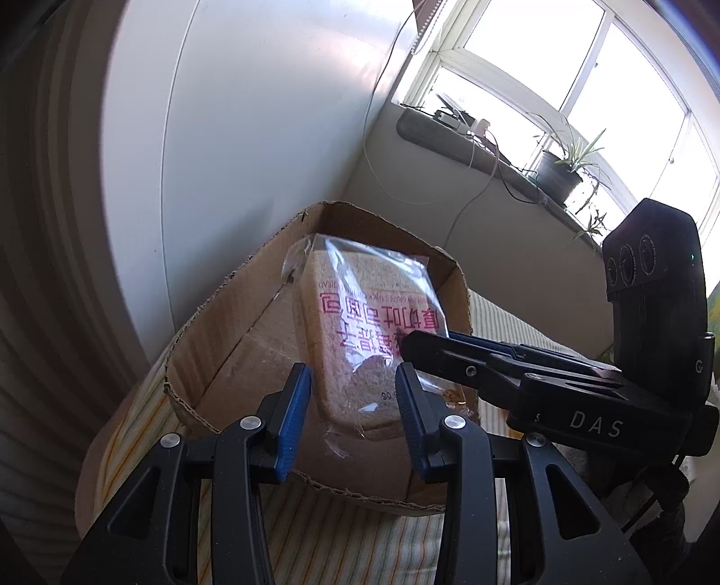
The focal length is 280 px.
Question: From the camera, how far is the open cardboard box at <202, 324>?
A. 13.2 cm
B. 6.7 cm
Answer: A

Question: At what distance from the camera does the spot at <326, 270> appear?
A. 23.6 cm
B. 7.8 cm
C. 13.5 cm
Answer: C

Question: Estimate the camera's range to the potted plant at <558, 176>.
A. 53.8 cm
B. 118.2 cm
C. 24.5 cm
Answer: A

